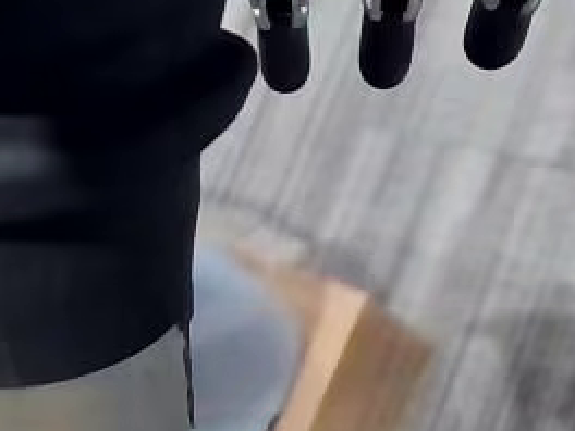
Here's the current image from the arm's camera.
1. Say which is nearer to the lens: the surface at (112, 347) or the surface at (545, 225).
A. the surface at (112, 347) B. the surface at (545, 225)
A. the surface at (112, 347)
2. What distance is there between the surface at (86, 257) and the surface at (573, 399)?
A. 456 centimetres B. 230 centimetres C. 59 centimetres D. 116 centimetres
C. 59 centimetres
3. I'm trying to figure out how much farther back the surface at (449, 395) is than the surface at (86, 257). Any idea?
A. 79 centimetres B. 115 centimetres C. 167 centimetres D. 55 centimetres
D. 55 centimetres
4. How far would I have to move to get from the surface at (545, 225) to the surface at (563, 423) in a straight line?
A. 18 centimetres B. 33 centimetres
A. 18 centimetres
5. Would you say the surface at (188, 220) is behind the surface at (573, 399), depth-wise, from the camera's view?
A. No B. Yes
A. No
